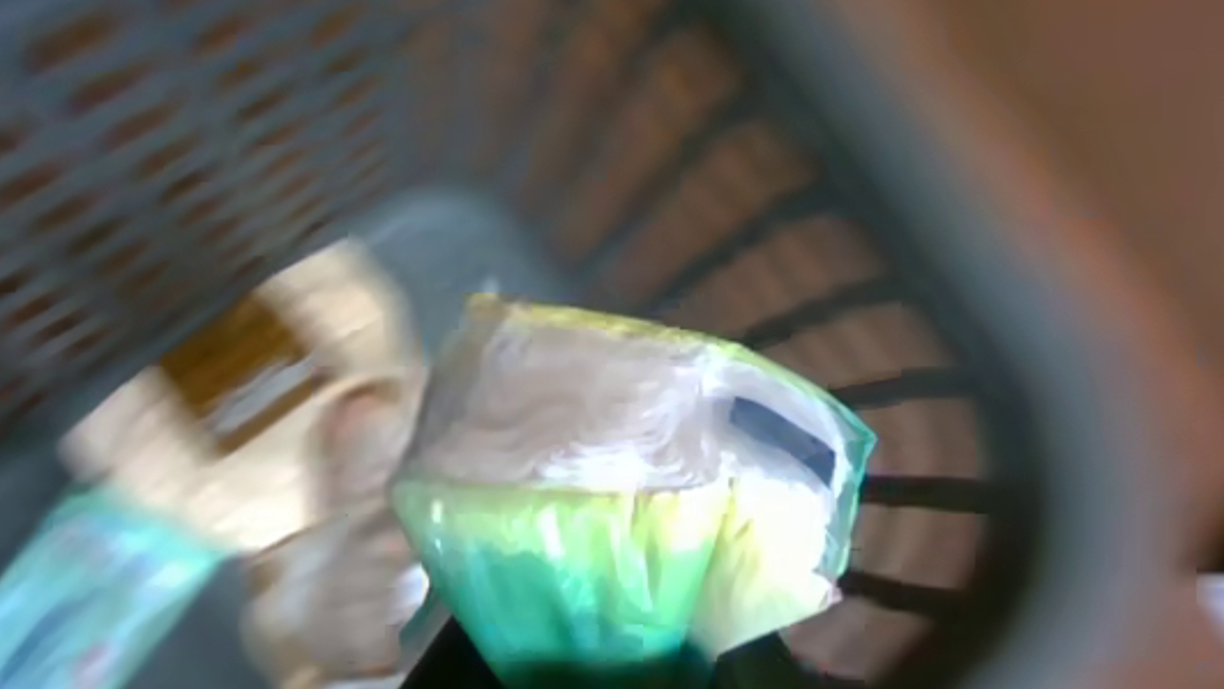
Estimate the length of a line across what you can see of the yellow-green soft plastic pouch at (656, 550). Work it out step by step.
Physical size ≈ 4.3 cm
Endpoints: (392, 492), (838, 590)
Size in the image = sqrt((838 - 392)^2 + (590 - 492)^2) = 457 px
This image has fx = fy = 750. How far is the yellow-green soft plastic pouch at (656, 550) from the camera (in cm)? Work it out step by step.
Distance from the camera = focal length * physical size / size in the image = 750 * 4.3 / 457 = 7.1 cm
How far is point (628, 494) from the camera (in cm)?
6.6
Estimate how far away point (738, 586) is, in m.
0.069
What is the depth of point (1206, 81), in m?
0.481
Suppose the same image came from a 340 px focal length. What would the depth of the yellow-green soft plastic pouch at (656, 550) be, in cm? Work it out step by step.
Distance from the camera = focal length * physical size / size in the image = 340 * 4.3 / 457 = 3.2 cm
